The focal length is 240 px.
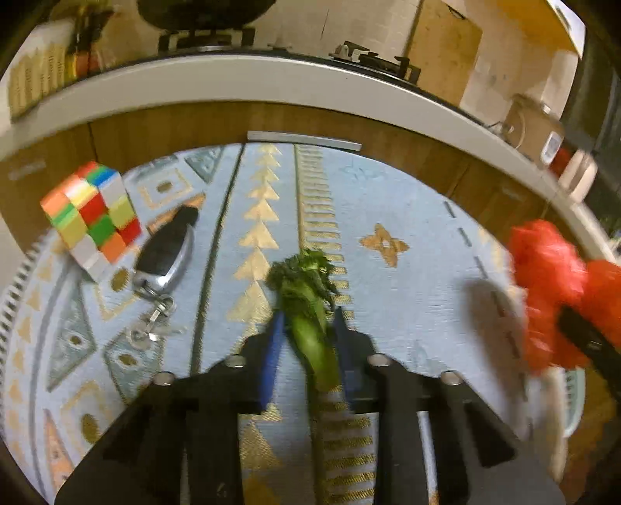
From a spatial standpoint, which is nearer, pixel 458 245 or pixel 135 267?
pixel 135 267

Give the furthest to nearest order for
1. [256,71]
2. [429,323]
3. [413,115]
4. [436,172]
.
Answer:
1. [436,172]
2. [413,115]
3. [256,71]
4. [429,323]

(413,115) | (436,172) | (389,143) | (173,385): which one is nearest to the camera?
(173,385)

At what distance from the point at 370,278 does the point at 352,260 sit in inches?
0.70

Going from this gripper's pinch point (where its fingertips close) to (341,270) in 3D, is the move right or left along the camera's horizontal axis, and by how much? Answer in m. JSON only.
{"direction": "right", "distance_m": 0.021}

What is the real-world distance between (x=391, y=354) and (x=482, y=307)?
0.102 m

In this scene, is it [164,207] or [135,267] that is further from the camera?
[164,207]

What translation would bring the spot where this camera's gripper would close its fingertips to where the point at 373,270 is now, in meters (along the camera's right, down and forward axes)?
(0.044, -0.026, 0.031)

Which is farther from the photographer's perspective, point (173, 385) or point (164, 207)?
point (164, 207)

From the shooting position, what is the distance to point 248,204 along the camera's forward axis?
7.21 inches

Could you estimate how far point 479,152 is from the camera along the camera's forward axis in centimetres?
29.6

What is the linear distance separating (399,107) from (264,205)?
0.689ft

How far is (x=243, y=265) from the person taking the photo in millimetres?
147

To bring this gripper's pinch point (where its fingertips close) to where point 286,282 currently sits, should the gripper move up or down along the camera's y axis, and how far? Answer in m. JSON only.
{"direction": "up", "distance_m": 0.021}

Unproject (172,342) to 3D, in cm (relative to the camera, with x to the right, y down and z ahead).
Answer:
(-7.3, 4.5, 10.6)

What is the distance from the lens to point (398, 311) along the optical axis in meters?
0.144

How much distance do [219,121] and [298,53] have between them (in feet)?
0.609

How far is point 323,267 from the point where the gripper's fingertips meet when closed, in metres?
0.030

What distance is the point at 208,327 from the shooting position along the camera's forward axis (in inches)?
4.59

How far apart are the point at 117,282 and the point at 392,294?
0.185 metres

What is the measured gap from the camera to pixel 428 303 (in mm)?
152

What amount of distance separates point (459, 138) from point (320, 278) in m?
0.323

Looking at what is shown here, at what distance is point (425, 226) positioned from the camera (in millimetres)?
207

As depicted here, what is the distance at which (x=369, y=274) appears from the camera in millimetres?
159

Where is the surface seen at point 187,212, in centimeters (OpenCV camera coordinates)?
(-8.7, -3.2, 15.1)

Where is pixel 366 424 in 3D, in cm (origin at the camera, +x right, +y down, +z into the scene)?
(2.8, 8.4, 9.7)

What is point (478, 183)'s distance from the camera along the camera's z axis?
14.45 inches
